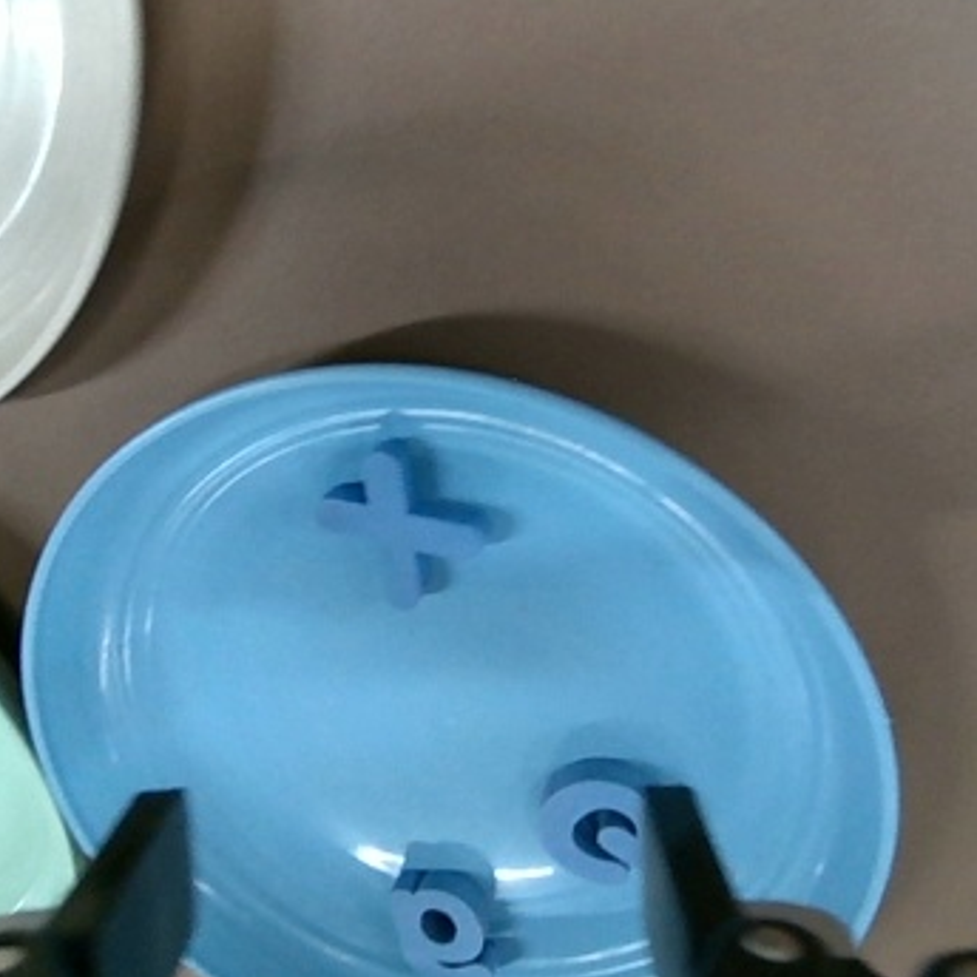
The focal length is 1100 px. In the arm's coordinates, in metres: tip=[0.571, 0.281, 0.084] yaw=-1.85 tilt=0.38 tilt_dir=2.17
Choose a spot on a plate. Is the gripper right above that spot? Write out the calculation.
Plate: pixel (399, 609)
Spot straight below the gripper: (530, 553)
Offset right in the image ≈ -0.028 m
Offset up in the image ≈ -0.015 m
Image right, in the arm's axes = (cos(yaw), sin(yaw)) = (cos(-1.85), sin(-1.85)) = (-0.276, -0.961)
Image up, in the arm's axes = (-sin(yaw), cos(yaw)) = (0.961, -0.276)
Move = offset right × image right + offset up × image up = -0.028 × (-0.276, -0.961) + (-0.015) × (0.961, -0.276) = (-0.007, 0.031) m
Goal = tip + move = (0.571, 0.281) + (-0.007, 0.031) = (0.564, 0.312) m
Distance to move = √((-0.007)² + 0.031²) = 0.032 m
Lined up (within 0.02 m)? 0.032 ≥ 0.02, so no
